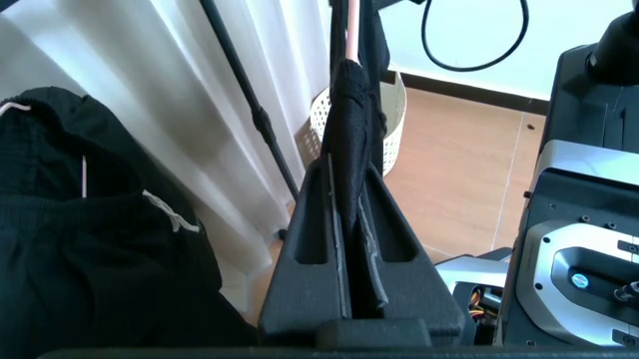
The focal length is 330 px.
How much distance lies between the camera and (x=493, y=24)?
4.394ft

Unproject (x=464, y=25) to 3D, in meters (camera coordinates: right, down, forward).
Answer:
(0.642, -0.667, 1.391)

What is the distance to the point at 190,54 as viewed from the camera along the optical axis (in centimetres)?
63.9

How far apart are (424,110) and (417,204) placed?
55.4 cm

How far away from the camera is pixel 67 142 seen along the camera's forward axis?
1.356ft

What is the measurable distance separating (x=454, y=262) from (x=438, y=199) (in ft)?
1.491

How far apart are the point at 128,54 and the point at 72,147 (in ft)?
0.675

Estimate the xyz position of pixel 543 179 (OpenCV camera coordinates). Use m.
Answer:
(0.322, -0.001, 0.454)

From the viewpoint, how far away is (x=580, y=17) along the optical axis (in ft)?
3.908

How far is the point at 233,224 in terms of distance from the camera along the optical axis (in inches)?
39.70

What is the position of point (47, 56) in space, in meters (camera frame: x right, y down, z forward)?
(-0.372, -0.171, 0.446)

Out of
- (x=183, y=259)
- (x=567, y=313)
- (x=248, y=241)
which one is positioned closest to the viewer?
(x=567, y=313)

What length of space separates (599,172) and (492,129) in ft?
4.110

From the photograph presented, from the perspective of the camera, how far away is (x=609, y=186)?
423 millimetres

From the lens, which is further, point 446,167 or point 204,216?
point 446,167

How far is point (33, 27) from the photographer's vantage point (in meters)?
0.419

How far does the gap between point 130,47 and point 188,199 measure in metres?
0.370

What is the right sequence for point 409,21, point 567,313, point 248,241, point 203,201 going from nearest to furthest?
point 567,313 → point 203,201 → point 248,241 → point 409,21

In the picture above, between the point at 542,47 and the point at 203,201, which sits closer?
the point at 203,201

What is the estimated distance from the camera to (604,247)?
0.385 m

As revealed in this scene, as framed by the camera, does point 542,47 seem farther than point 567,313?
Yes

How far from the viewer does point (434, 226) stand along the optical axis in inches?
53.34

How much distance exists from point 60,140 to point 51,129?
0.016 meters
